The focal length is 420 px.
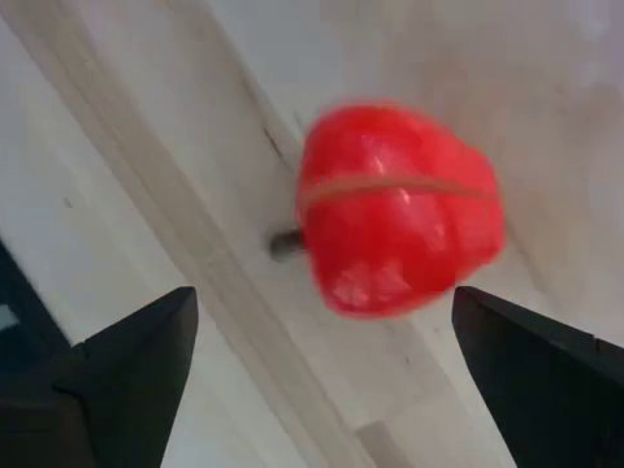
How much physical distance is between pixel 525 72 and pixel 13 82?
193 millimetres

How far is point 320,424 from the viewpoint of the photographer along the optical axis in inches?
6.67

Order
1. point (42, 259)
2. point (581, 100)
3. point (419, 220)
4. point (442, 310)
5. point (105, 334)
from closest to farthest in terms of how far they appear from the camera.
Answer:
1. point (105, 334)
2. point (419, 220)
3. point (581, 100)
4. point (442, 310)
5. point (42, 259)

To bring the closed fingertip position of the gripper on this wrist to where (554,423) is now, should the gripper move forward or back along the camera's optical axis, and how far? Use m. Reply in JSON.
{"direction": "back", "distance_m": 0.031}

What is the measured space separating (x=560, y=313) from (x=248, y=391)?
11.9cm

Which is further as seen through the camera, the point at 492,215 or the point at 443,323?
the point at 443,323

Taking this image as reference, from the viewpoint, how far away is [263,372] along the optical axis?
0.559ft

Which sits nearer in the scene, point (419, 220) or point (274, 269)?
point (419, 220)

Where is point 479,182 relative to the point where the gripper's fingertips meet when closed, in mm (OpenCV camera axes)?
(37, -32, 2)

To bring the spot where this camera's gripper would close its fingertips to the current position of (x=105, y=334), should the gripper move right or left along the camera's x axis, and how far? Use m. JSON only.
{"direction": "left", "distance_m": 0.043}

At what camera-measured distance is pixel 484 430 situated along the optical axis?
0.509ft

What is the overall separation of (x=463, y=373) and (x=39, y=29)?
0.685 ft

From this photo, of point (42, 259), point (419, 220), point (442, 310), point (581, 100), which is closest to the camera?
point (419, 220)

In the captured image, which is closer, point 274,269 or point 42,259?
point 274,269

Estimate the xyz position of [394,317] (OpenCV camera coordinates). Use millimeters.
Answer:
(30, 30, 155)

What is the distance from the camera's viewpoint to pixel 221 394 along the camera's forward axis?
0.177m

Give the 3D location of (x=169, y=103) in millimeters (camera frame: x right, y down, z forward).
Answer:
(-54, -49, 157)

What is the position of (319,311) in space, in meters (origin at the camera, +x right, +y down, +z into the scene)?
(0.003, 0.029, 0.160)

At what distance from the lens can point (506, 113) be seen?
0.134 m

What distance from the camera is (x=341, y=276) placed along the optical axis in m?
0.105

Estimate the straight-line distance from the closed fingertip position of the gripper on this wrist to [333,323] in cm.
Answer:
5.3

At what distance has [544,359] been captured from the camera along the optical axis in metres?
0.080

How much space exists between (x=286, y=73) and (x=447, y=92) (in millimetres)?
54

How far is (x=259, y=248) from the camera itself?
0.527ft

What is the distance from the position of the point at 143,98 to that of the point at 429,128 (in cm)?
10.9

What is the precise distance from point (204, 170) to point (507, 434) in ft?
0.413

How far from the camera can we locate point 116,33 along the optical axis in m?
0.156
